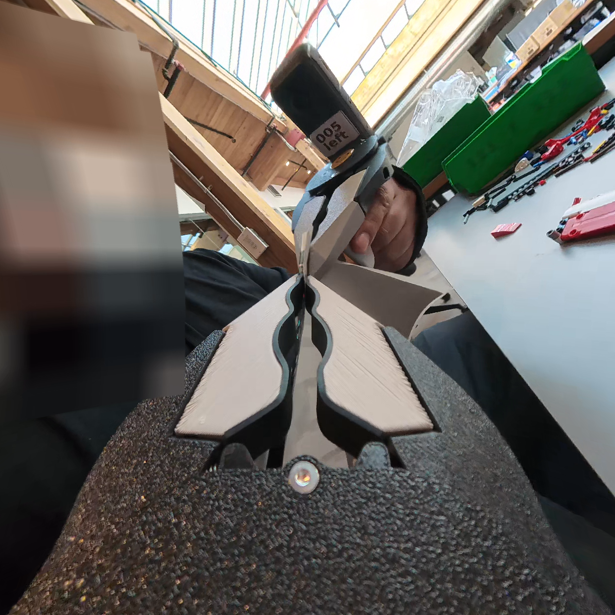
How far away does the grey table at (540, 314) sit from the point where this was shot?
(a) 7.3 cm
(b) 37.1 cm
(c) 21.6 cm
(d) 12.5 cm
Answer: c
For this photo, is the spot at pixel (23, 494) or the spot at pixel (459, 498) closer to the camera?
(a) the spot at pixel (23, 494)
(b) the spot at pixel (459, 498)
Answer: b
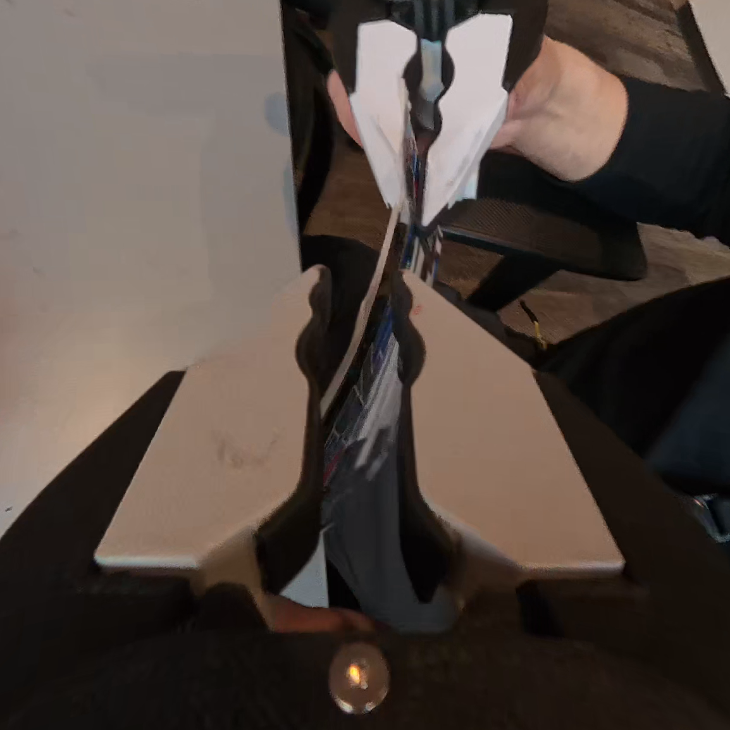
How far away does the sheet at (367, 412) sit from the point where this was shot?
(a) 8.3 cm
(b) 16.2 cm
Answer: b
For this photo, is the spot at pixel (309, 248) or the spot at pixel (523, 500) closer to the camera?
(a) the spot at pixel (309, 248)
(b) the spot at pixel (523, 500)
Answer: b
